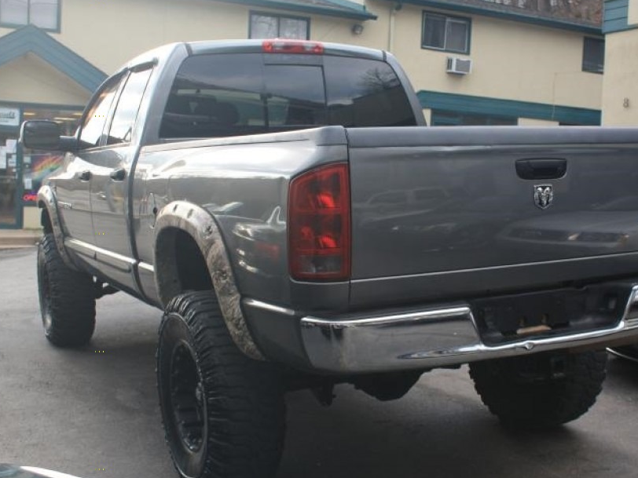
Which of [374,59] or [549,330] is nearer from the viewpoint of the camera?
[549,330]

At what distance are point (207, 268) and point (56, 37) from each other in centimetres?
1574

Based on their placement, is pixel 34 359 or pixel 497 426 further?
pixel 34 359

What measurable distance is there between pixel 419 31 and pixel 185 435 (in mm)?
19481

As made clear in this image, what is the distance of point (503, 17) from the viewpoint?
22771 mm

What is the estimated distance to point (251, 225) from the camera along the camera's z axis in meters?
3.26

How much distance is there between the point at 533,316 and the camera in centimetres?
332

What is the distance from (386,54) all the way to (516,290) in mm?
2562

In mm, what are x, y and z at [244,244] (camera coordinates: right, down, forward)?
(-288, 22, 3308)

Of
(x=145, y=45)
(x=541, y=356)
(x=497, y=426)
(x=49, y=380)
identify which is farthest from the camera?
(x=145, y=45)

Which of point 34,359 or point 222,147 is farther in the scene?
point 34,359

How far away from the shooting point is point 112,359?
255 inches

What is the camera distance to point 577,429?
472 centimetres

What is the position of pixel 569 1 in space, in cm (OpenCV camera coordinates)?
(918, -873, 3113)

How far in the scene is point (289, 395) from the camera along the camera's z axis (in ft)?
18.4

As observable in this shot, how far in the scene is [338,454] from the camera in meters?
4.39

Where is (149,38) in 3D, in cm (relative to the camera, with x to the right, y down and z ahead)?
(-372, -440, 1887)

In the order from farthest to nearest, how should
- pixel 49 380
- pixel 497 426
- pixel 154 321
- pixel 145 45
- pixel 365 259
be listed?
pixel 145 45, pixel 154 321, pixel 49 380, pixel 497 426, pixel 365 259

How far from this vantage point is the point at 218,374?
11.4ft

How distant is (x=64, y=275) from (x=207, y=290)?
2913 mm

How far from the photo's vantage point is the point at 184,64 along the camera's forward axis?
488cm

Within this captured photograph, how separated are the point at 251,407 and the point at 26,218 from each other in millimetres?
15907

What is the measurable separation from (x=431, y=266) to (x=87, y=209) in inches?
125
